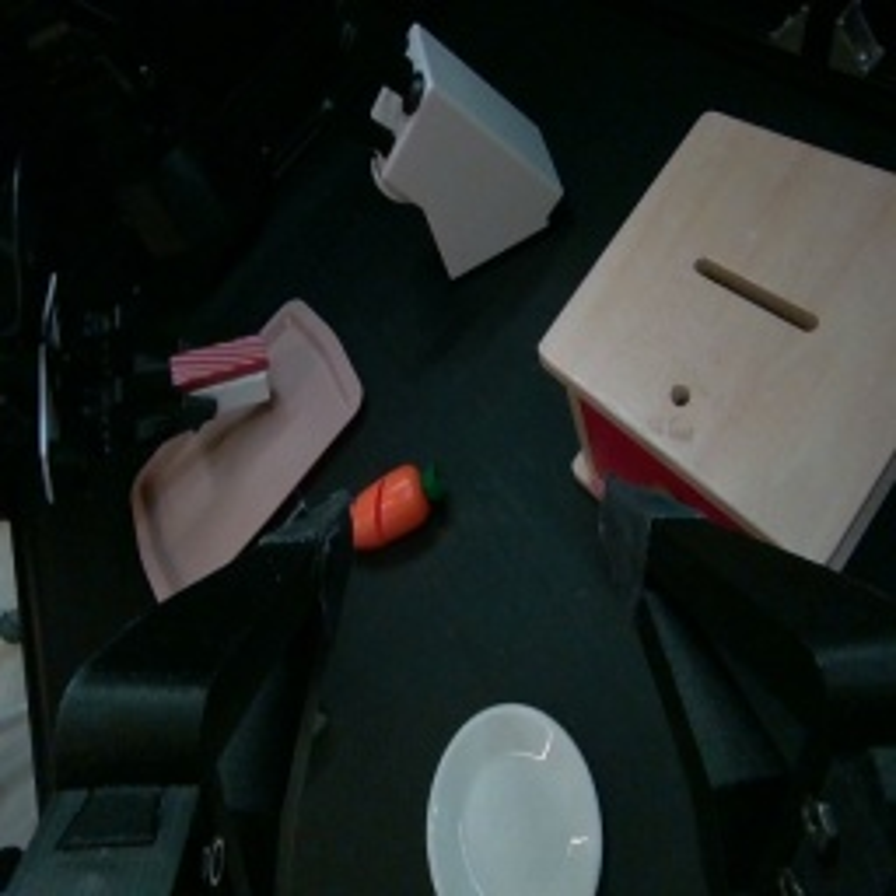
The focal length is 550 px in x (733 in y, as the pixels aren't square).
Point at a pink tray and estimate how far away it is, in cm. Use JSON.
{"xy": [204, 495], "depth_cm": 49.8}
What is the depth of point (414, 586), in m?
0.384
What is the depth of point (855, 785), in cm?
6.9
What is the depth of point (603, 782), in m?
0.298
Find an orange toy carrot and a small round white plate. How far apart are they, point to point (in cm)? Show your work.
Orange toy carrot: at (404, 498), depth ~ 37.7 cm
Small round white plate: at (516, 810), depth ~ 30.5 cm
Difference across the image ~ 14.3 cm
Depth difference = 37.7 - 30.5 = 7.2 cm
Total distance = sqrt(difference across the image**2 + depth difference**2) = sqrt(14.3**2 + 7.2**2) = 16.0 cm
